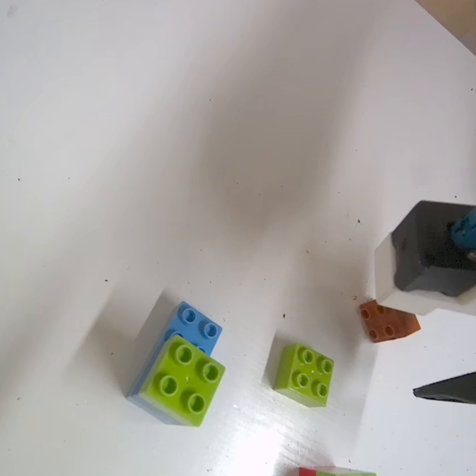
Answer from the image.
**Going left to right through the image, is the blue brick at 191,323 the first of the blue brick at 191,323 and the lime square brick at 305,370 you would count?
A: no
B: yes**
B: yes

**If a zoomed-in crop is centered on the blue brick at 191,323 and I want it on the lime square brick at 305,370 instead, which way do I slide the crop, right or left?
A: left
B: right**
B: right

